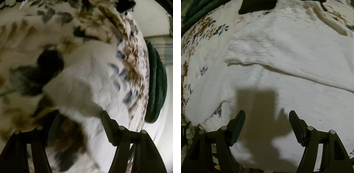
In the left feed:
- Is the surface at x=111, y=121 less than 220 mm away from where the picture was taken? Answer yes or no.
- Yes.
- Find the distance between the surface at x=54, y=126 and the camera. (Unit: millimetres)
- 79 mm.
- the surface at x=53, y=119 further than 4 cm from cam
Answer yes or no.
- Yes.
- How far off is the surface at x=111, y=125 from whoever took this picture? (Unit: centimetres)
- 8.6 cm.
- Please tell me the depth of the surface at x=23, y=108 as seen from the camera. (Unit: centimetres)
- 6.6 cm.
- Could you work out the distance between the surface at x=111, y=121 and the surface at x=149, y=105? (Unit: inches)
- 30.4 in.
